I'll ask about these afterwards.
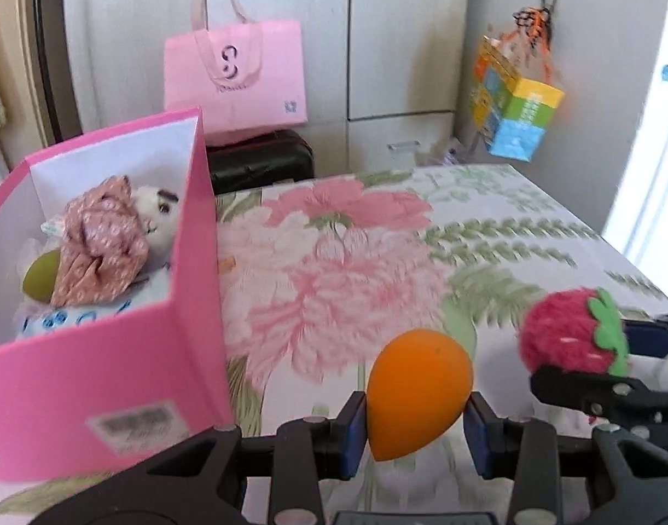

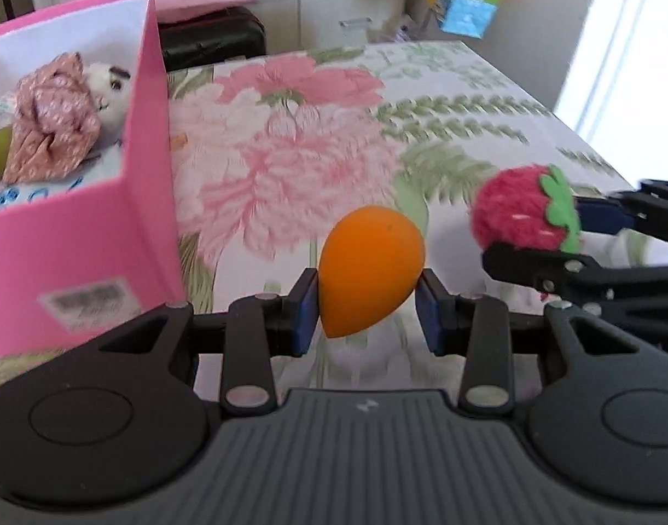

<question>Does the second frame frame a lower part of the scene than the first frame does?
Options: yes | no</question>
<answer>yes</answer>
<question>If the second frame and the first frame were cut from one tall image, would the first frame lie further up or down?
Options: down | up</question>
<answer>up</answer>
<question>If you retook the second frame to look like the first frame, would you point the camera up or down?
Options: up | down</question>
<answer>up</answer>
